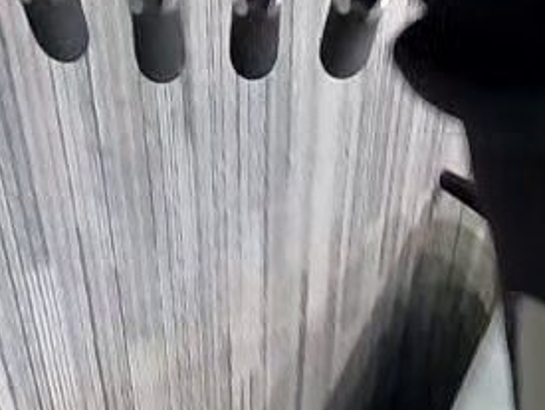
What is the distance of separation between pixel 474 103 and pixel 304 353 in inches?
24.17

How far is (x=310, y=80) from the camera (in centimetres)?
53.3

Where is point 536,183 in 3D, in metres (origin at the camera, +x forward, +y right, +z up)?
(0.060, 0.024, 0.002)

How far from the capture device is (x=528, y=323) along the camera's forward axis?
2.72 inches

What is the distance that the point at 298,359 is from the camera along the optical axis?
25.35 inches

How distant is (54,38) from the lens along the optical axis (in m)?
0.152

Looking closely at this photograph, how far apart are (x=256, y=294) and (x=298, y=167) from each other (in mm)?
119

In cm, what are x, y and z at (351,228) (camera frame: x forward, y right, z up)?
(65.1, 8.0, -2.6)

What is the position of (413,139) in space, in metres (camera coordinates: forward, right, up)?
(0.694, 0.148, 0.068)

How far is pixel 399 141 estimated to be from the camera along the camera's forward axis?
673 millimetres

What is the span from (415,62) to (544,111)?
0.57 inches

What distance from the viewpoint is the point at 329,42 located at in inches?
6.71

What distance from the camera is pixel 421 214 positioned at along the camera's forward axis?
76.7 centimetres

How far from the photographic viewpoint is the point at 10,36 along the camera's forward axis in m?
0.323

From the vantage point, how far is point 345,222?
2.105 ft
